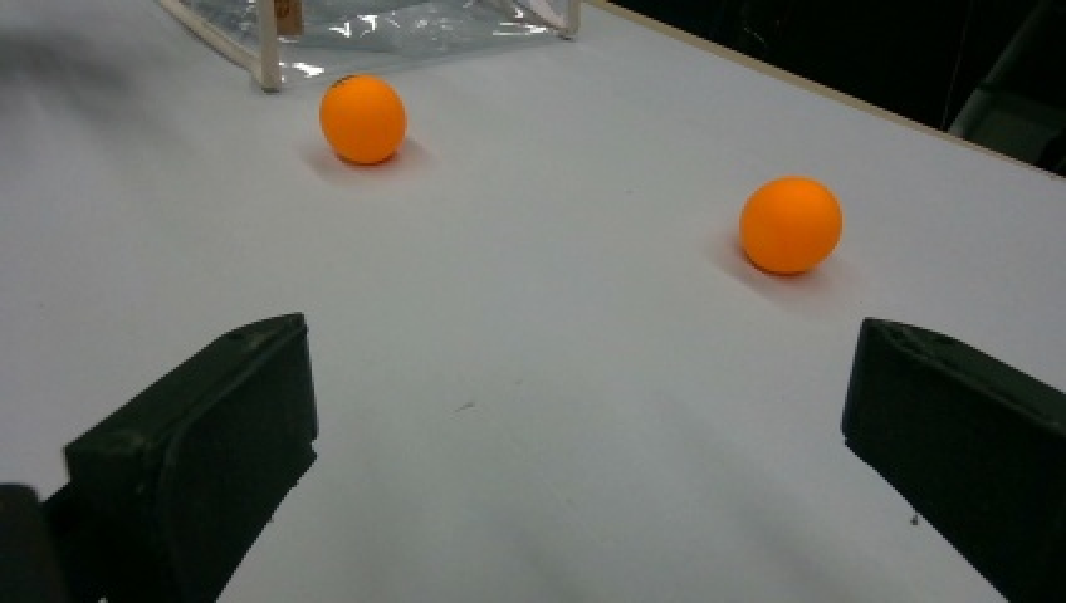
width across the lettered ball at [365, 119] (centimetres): 4
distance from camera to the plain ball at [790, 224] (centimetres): 22
